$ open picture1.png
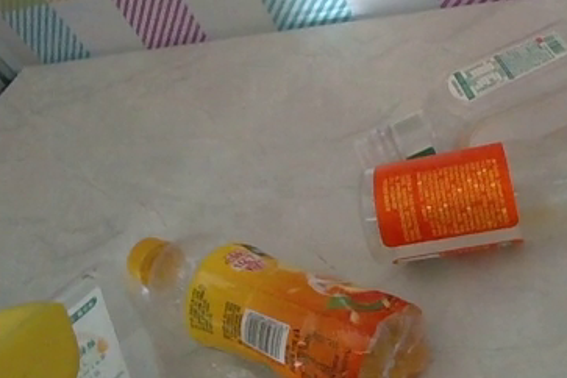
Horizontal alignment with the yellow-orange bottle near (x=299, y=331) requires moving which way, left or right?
left
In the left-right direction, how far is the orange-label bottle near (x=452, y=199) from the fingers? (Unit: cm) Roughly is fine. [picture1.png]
4 cm to the right
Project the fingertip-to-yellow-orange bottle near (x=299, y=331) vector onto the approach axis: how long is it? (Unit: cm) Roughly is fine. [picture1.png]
15 cm
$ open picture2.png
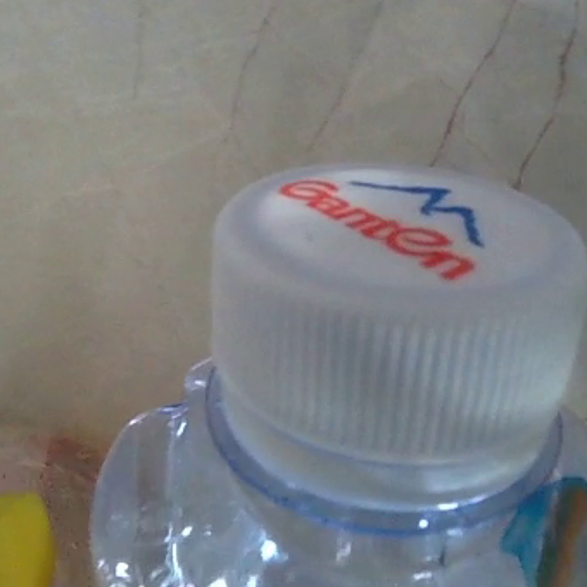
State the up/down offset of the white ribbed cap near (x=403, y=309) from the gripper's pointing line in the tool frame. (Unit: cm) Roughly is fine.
4 cm up
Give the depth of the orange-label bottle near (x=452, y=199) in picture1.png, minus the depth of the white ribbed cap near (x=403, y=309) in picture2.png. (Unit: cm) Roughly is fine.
27 cm
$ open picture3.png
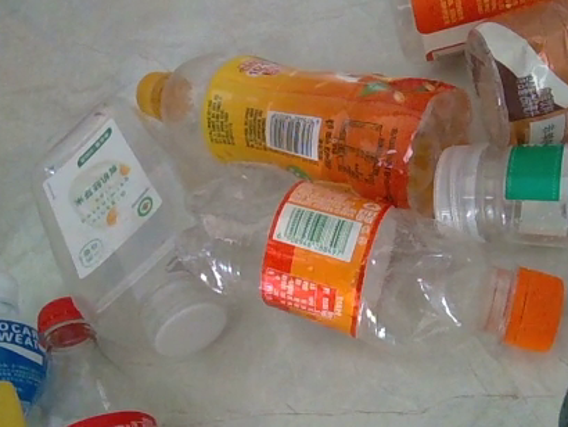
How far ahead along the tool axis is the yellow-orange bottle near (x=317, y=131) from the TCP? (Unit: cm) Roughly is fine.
16 cm
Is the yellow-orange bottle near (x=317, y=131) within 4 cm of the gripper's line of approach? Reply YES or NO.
YES
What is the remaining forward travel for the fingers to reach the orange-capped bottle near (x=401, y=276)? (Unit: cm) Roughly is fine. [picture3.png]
10 cm
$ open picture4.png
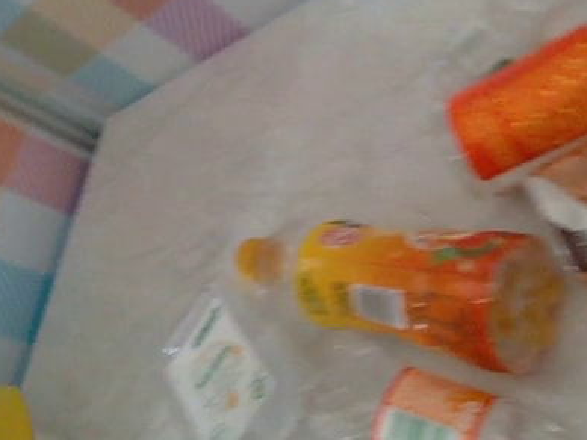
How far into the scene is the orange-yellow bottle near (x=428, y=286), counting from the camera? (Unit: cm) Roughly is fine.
26 cm
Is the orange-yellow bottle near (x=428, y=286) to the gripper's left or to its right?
right
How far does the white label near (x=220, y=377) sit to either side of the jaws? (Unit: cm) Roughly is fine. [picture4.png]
6 cm to the left
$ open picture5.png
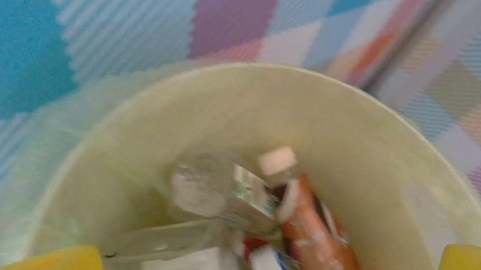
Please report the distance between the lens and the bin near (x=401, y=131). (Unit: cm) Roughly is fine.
25 cm
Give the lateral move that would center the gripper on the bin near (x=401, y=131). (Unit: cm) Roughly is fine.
10 cm to the right
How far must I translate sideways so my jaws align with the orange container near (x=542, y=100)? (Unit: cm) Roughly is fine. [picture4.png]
10 cm to the right
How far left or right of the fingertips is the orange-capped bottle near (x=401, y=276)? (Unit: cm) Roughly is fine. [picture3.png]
4 cm to the right
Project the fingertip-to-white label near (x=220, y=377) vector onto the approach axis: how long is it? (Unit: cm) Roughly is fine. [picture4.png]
20 cm
